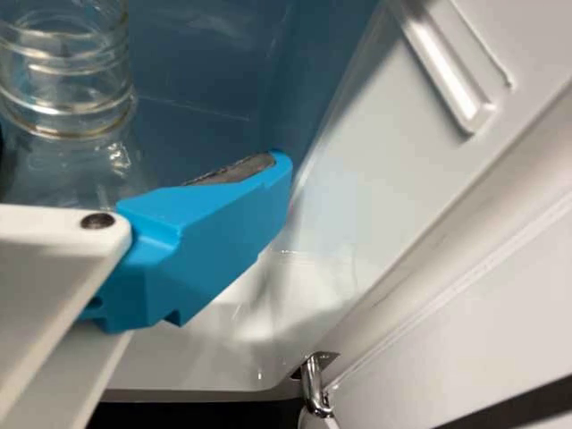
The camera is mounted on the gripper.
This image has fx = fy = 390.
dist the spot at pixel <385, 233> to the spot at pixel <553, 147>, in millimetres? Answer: 47 mm
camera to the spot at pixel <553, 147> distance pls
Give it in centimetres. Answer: 7.6 cm
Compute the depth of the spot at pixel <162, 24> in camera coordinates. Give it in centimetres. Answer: 25.8 cm
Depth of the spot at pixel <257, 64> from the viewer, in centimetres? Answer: 28.5 cm
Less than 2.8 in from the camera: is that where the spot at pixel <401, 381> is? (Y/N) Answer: N
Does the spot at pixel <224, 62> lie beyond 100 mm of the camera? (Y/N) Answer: Y
